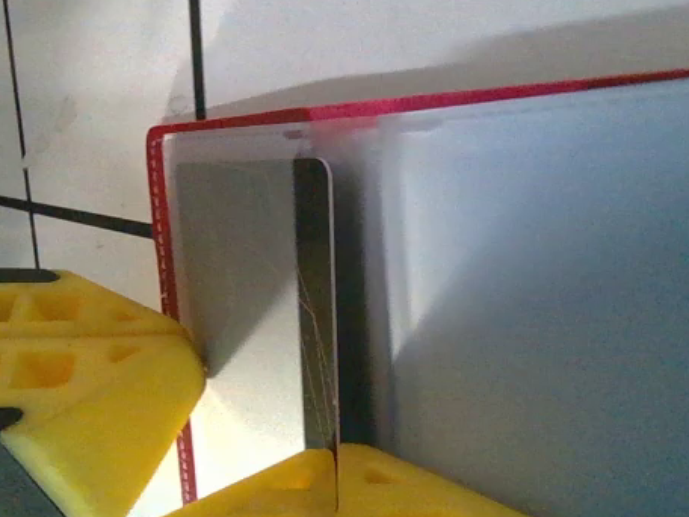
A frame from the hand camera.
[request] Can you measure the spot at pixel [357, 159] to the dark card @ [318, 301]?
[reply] 2.3 cm
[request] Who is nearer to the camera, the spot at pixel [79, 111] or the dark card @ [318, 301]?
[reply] The dark card @ [318, 301]
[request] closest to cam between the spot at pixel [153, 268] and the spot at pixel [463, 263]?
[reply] The spot at pixel [463, 263]
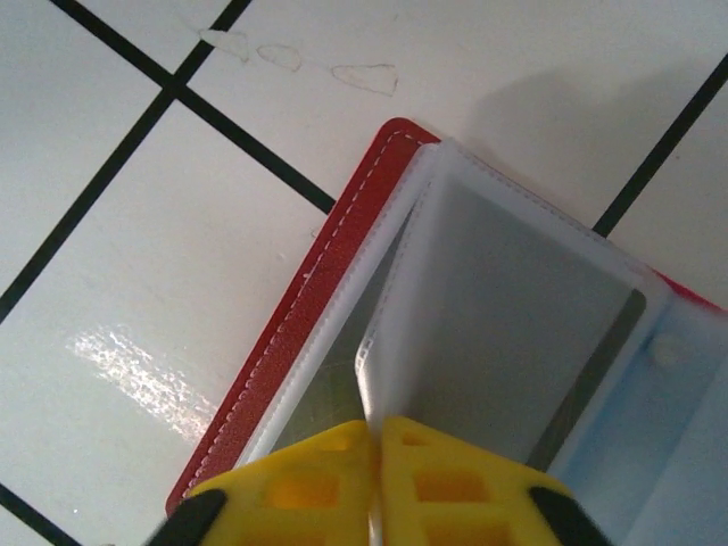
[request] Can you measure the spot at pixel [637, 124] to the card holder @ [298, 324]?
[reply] 9.2 cm
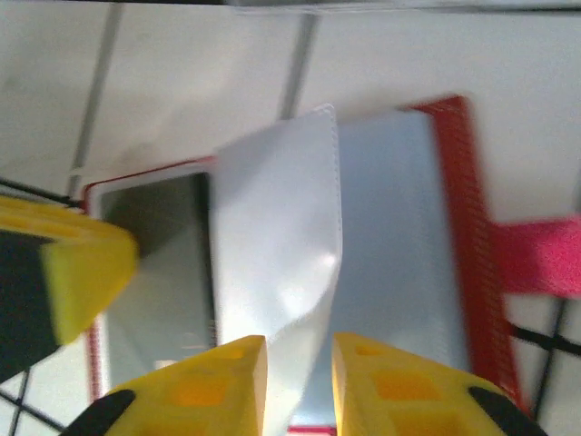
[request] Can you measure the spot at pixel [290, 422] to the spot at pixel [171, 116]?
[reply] 12.9 cm
